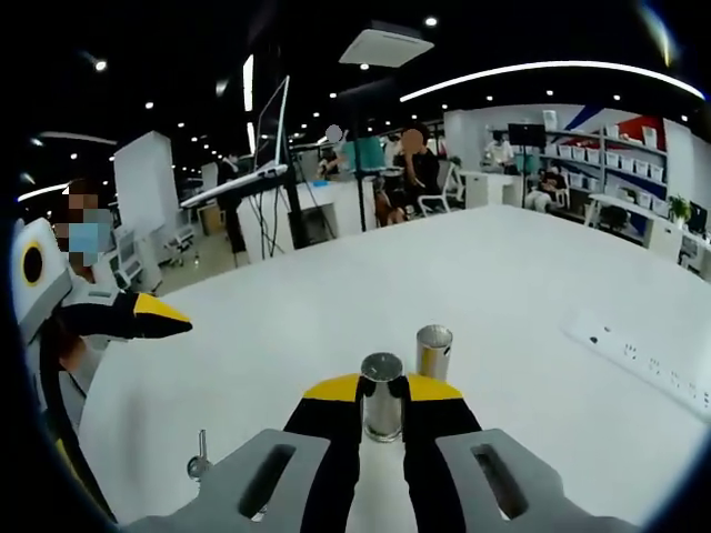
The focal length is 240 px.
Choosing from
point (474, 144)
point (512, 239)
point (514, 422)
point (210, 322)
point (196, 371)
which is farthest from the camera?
point (474, 144)

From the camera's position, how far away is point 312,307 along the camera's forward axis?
0.889ft

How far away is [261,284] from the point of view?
1.100ft

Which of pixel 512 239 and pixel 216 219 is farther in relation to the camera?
pixel 216 219

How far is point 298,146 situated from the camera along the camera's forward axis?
14.396 feet

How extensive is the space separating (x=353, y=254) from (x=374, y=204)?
178.4cm

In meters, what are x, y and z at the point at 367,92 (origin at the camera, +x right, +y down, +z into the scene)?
(-0.030, -1.298, 1.356)

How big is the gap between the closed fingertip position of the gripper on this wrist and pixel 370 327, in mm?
104

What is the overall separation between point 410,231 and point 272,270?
299 millimetres

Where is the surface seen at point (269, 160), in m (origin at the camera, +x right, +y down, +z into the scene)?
(-0.262, -0.284, 0.517)

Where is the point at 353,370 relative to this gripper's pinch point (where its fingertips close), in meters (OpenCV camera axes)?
(-0.018, 0.020, 0.054)

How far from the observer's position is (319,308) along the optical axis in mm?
268

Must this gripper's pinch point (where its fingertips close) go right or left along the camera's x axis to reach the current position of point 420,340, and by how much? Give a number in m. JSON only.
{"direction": "right", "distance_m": 0.022}

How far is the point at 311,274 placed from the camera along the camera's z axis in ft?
1.153

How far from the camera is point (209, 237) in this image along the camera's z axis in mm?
4061

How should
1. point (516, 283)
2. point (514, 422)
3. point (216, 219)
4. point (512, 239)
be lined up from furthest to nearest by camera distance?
point (216, 219)
point (512, 239)
point (516, 283)
point (514, 422)

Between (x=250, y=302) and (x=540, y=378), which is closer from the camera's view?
(x=540, y=378)

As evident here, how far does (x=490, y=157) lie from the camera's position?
12.675 feet

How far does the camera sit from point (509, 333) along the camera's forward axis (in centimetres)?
19.2

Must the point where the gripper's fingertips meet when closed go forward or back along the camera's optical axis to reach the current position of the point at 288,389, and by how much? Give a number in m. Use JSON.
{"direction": "forward", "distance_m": 0.036}

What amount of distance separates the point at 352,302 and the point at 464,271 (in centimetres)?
16.6

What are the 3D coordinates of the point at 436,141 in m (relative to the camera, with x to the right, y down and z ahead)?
(1.588, -3.167, 4.996)

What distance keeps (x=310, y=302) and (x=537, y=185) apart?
4.625 meters

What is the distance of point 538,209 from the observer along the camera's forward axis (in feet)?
10.137

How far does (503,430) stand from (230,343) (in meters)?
0.262

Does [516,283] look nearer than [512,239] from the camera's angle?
Yes

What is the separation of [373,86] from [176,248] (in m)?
3.639
